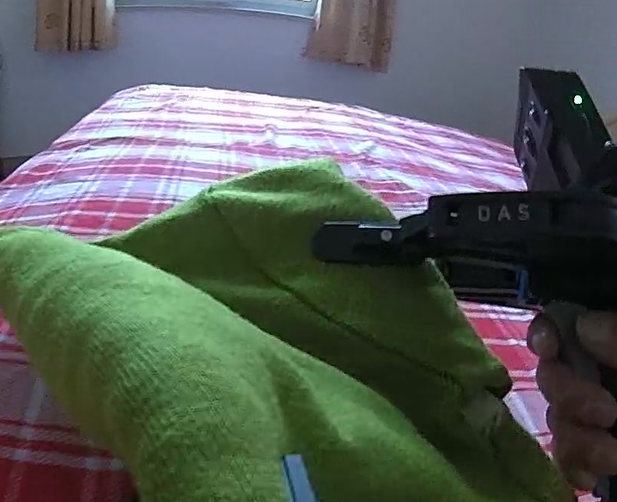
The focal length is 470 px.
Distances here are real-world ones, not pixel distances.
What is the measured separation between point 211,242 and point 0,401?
15.1 centimetres

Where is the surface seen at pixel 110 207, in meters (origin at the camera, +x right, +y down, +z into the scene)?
(-0.204, -0.051, 0.458)

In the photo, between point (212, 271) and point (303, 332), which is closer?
point (303, 332)

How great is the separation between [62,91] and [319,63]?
1240mm

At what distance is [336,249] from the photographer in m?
0.209

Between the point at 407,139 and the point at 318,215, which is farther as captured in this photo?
the point at 407,139

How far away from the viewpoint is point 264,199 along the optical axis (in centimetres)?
23.5

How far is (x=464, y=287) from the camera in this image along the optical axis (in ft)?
0.797

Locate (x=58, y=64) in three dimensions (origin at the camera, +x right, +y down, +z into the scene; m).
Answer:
(-1.133, -0.972, 1.911)

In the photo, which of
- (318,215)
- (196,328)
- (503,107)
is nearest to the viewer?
(196,328)

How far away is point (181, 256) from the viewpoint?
0.236 m

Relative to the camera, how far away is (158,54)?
6.626 feet

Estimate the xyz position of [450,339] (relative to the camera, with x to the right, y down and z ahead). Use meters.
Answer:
(0.063, 0.036, 0.197)

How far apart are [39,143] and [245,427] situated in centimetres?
244.0

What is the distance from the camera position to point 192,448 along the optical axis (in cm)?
8.5

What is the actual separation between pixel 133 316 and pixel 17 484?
141 mm

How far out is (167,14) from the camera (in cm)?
194.9

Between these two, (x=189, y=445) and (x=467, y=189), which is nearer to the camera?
(x=189, y=445)

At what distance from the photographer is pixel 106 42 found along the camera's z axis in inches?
73.33

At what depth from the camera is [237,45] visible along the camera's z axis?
2.074 metres

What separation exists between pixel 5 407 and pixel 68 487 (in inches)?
2.63

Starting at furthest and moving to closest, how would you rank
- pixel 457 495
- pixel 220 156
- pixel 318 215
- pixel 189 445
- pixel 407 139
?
1. pixel 407 139
2. pixel 220 156
3. pixel 318 215
4. pixel 457 495
5. pixel 189 445
